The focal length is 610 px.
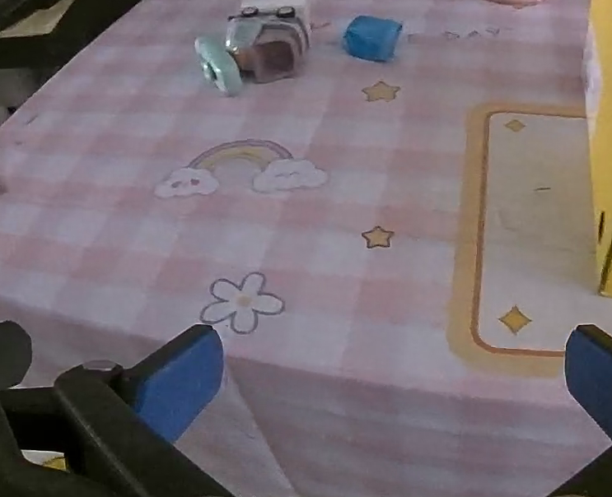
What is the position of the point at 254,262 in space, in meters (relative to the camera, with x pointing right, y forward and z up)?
(-0.027, 0.322, -0.007)

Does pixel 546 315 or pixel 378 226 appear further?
pixel 378 226

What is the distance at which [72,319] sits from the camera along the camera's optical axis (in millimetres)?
310

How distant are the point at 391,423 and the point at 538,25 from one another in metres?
0.372

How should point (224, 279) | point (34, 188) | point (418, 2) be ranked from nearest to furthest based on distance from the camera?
point (224, 279), point (34, 188), point (418, 2)

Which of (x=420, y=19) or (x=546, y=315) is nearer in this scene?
(x=546, y=315)

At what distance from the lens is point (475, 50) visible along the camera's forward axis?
452 millimetres

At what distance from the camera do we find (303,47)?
0.445m

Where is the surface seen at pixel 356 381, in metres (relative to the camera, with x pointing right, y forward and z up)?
(0.021, 0.266, -0.058)

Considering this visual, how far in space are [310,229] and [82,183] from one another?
16.5 centimetres

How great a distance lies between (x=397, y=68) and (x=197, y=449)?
11.90 inches

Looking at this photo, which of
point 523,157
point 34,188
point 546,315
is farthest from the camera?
point 34,188

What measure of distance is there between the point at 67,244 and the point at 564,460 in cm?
29.3

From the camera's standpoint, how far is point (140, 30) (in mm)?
556

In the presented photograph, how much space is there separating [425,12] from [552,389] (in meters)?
0.379

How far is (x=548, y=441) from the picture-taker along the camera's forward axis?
0.253m

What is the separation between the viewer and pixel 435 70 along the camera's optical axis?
43.7 cm

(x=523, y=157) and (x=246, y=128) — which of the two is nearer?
(x=523, y=157)

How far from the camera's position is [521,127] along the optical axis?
0.375 m

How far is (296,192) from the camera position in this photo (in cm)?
35.7

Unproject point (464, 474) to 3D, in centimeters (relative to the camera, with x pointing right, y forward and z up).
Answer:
(7.4, 28.0, -11.2)

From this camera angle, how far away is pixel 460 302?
0.936 ft

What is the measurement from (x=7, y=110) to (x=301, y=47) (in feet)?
3.298
